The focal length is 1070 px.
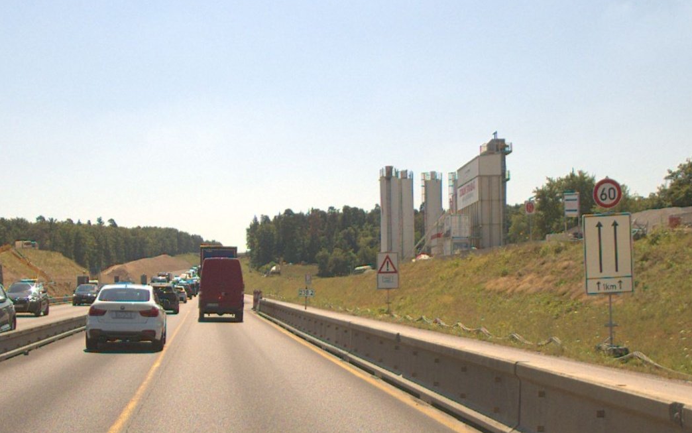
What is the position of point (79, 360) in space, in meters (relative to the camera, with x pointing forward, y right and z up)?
(21.26, -5.40, -2.78)

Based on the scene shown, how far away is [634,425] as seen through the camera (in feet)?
25.8

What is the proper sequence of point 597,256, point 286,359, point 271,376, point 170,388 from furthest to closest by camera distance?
point 597,256 > point 286,359 > point 271,376 > point 170,388

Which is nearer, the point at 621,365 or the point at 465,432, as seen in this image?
the point at 465,432

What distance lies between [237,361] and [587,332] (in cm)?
1541

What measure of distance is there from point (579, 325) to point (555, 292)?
7.23 m

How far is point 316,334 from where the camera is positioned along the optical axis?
95.4ft

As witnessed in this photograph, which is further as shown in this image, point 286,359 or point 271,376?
point 286,359

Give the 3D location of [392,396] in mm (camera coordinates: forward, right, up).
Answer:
(15253, 655, -2443)

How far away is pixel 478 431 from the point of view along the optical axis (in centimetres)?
1152

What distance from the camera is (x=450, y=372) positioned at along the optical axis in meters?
13.8

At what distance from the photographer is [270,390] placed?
15744 mm

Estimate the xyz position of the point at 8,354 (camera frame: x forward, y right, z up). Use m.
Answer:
(20.91, -6.78, -2.63)

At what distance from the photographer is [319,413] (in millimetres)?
12975

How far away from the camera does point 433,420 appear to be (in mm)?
12503

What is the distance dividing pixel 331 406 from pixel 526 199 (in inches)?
1931

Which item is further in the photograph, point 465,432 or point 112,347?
point 112,347

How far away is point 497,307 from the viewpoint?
1931 inches

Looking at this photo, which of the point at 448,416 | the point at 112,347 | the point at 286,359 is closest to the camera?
the point at 448,416

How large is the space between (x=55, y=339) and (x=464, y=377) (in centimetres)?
1732

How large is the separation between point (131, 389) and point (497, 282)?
40.8 metres

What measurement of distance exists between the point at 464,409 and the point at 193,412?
10.7ft

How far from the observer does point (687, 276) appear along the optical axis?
37.0 metres
